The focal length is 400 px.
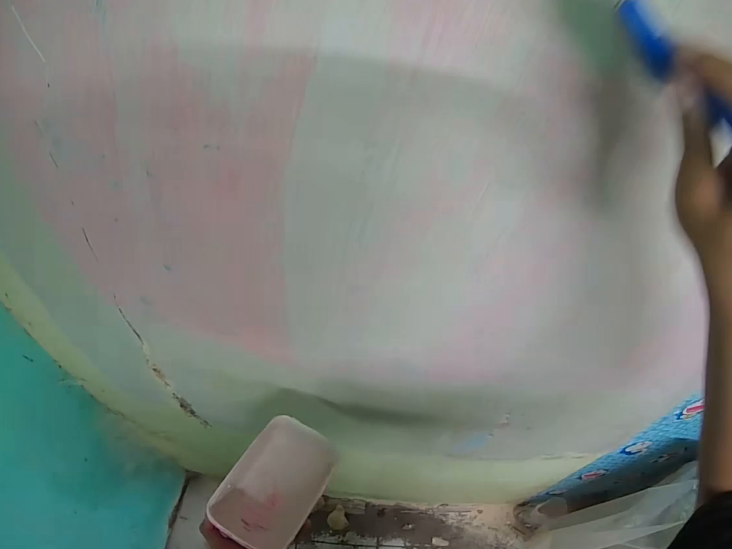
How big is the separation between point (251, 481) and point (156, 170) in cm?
42.1

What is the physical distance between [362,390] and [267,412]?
24.8 cm

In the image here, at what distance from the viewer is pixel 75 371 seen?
76.9cm

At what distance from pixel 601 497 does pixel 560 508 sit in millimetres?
438

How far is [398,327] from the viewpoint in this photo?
481mm

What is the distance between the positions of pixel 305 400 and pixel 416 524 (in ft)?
3.27

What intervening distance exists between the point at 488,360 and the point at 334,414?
1.090 feet

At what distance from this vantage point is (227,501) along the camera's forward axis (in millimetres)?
465

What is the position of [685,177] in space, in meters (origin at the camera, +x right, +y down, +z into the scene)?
(0.163, -0.052, 0.153)

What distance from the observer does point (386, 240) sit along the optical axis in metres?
0.37

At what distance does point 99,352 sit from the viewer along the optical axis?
30.51 inches

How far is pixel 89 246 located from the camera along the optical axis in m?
0.42

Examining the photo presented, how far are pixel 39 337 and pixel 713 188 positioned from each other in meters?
1.03

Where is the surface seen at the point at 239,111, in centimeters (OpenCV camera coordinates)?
(-9.8, -12.6, 28.1)

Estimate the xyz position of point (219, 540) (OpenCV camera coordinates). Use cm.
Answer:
(-18.6, 32.7, 39.4)

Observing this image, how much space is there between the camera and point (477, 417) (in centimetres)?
66.8

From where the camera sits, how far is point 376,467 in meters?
0.97

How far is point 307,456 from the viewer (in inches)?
19.86
